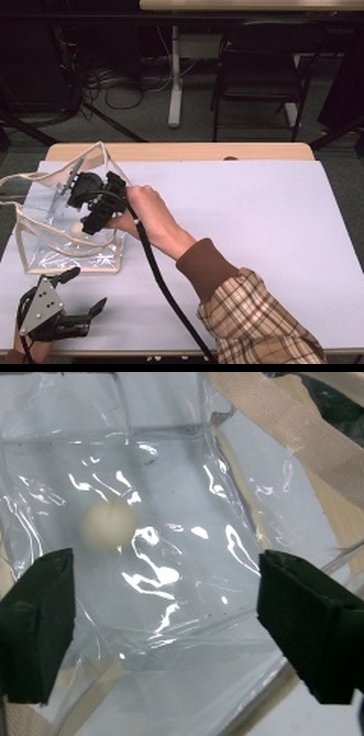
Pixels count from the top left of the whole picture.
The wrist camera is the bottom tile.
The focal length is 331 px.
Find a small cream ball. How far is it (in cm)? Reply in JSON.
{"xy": [109, 524], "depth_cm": 29.0}
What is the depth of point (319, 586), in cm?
7.7
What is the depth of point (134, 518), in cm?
29.8
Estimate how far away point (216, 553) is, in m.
0.311
